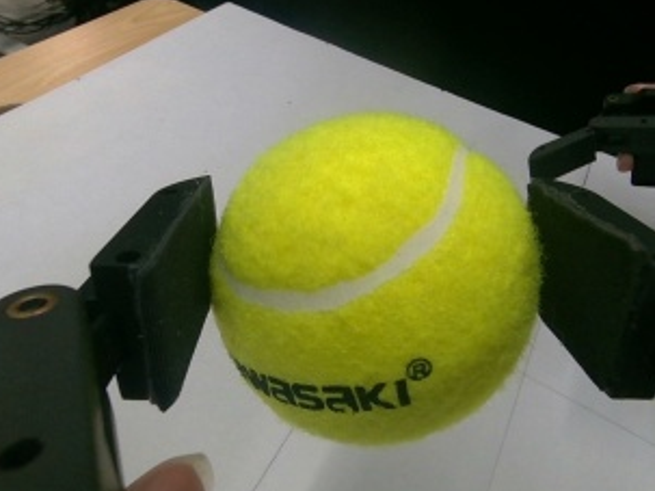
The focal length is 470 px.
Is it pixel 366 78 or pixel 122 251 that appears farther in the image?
pixel 366 78

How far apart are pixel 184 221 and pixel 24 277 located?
219 millimetres

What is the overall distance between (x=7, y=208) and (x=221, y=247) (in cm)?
27.0

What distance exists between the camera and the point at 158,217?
0.086 m

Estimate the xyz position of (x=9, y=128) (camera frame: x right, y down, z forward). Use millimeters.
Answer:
(-223, -82, 334)

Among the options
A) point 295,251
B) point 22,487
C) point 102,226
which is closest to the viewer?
point 22,487

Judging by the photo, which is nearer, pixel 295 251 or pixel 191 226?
pixel 295 251

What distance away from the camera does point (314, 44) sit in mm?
475

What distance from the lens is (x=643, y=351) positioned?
7.4 centimetres

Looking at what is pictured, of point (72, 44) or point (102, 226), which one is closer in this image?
point (102, 226)

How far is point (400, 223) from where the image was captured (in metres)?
0.065

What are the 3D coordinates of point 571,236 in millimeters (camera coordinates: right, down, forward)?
(46, -2, 86)

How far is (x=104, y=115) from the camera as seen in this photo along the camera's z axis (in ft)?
1.170

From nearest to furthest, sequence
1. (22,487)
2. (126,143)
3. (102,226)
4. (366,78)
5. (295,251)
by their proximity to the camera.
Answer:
(22,487) < (295,251) < (102,226) < (126,143) < (366,78)

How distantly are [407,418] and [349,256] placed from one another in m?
0.028

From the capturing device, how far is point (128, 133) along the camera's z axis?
34.8 cm

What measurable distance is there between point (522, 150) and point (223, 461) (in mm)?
337

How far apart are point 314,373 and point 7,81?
1.523ft

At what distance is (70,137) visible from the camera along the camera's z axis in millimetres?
336

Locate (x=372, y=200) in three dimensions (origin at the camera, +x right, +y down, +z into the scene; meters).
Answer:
(0.006, -0.006, 0.066)

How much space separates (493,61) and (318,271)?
107.7 centimetres

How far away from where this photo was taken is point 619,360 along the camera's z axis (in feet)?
0.247

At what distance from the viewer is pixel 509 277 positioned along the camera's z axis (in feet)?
0.233
